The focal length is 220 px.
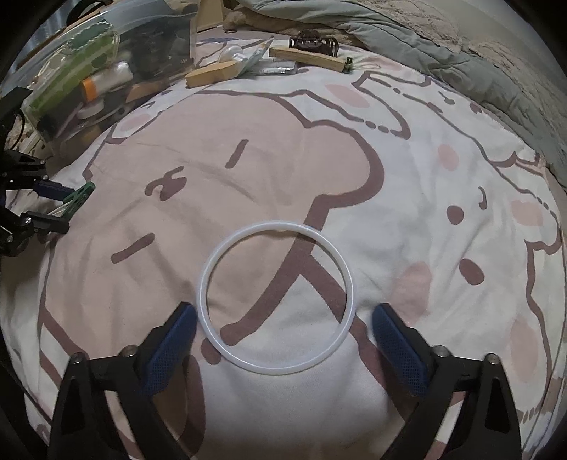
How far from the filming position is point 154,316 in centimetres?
9.8

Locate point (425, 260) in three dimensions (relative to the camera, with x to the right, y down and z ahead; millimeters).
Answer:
(87, 10, 116)

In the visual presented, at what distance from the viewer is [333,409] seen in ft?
0.265

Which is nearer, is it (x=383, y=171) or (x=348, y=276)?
(x=348, y=276)

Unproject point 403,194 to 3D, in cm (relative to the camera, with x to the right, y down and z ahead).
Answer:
(8.7, -3.6, 14.1)

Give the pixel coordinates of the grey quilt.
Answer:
(389, 38)

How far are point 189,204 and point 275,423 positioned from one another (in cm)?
13.7

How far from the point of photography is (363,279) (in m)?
0.113

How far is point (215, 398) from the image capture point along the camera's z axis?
8.1 cm

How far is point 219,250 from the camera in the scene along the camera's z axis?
0.119m

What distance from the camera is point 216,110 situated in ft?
0.645

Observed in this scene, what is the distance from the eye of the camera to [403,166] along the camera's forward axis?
0.155 meters

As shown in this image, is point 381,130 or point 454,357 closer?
point 454,357

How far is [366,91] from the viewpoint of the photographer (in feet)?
0.736

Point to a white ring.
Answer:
[276, 297]

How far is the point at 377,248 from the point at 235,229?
85 millimetres

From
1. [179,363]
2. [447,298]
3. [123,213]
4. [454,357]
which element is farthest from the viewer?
[123,213]

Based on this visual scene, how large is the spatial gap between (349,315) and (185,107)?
27.5 centimetres
